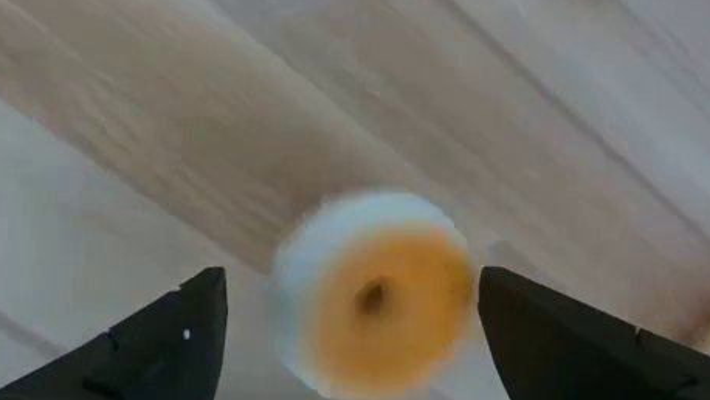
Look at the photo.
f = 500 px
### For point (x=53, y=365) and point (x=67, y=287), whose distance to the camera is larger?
Point (x=67, y=287).

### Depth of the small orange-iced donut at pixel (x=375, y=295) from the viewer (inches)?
4.5 in.

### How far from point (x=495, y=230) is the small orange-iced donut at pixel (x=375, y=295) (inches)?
1.5 in.

